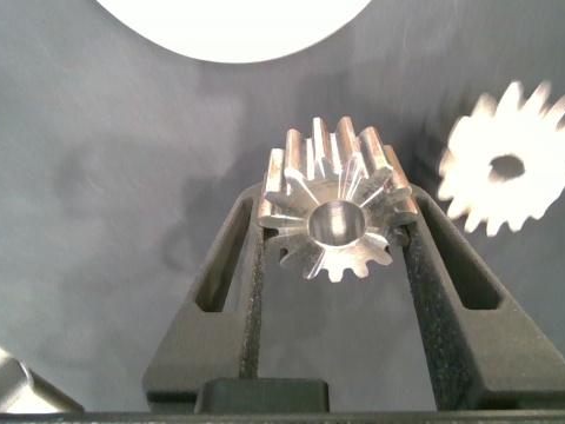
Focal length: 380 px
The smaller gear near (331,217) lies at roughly 10.1cm from the camera.
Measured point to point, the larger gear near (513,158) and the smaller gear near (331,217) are 7.9cm apart.
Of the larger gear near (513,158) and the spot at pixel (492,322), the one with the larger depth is the larger gear near (513,158).
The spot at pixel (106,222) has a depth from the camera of 17.9cm.
